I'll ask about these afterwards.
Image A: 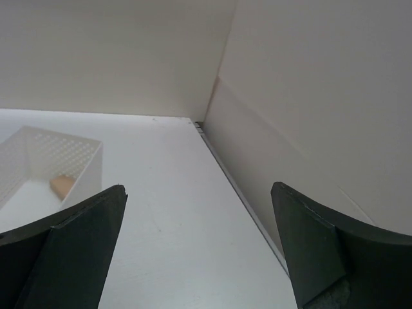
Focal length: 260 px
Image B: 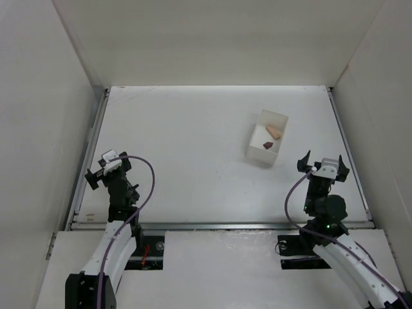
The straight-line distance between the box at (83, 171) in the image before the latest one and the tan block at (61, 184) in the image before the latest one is 10 cm.
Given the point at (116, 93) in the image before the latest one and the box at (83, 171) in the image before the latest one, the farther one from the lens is the point at (116, 93) in the image before the latest one.
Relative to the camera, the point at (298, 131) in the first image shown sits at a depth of 43 cm.
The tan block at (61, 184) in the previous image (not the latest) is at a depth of 41 cm.
